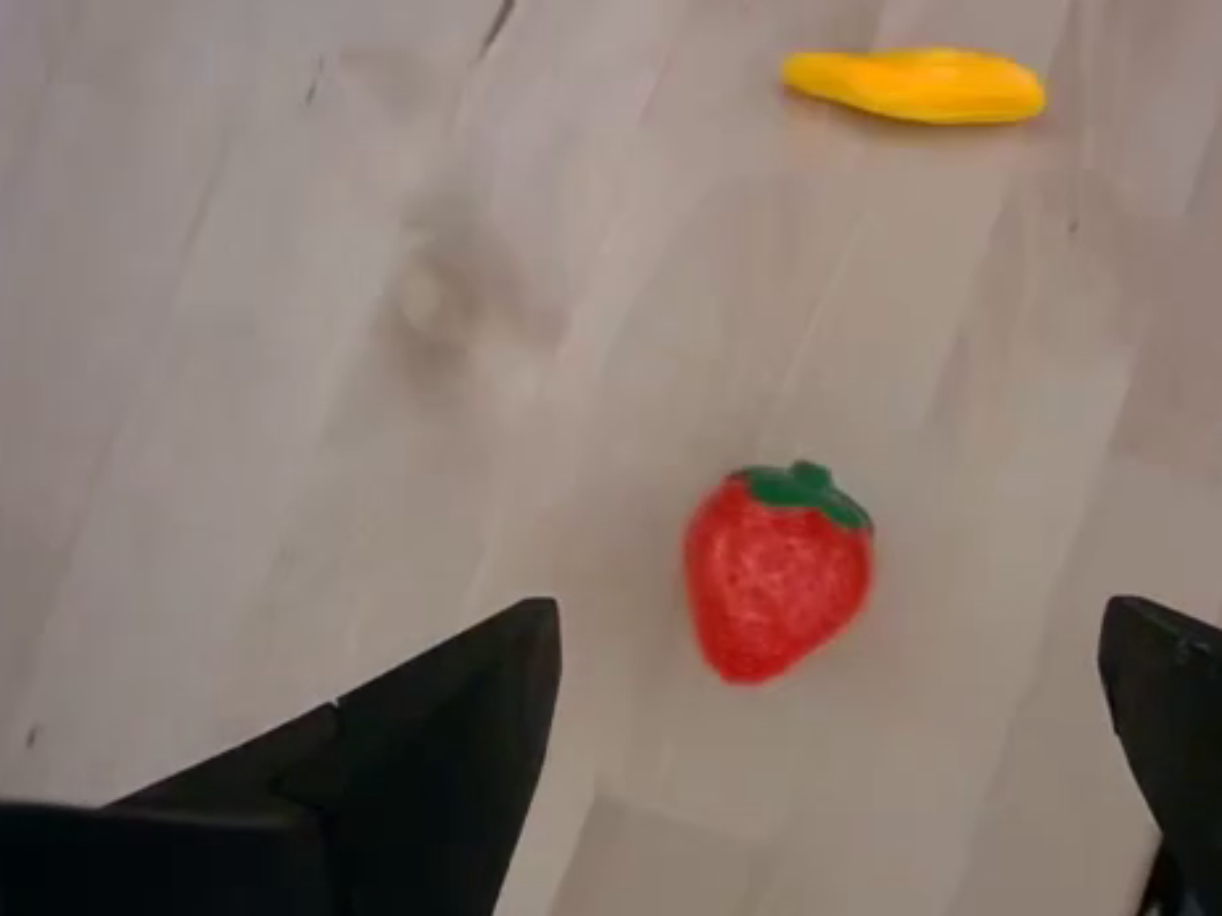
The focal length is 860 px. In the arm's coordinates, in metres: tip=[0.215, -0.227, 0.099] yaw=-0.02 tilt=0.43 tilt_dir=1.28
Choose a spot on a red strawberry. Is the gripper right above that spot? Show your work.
Red strawberry: pixel (782, 531)
Going straight down, the gripper lands at: (741, 600)
Offset right in the picture ≈ 0.009 m
Offset up in the picture ≈ 0.013 m
Picture right, in the arm's axes = (cos(yaw), sin(yaw)) = (cos(-0.02), sin(-0.02)) = (1.000, -0.020)
Picture up, in the arm's axes = (-sin(yaw), cos(yaw)) = (0.020, 1.000)
Move = offset right × picture right + offset up × picture up = 0.009 × (1.000, -0.020) + 0.013 × (0.020, 1.000) = (0.009, 0.013) m
Goal = tip + move = (0.215, -0.227) + (0.009, 0.013) = (0.224, -0.214) m
Length of the move = √(0.009² + 0.013²) = 0.016 m
Lined up (within 0.02 m)? 0.016 < 0.02, so yes
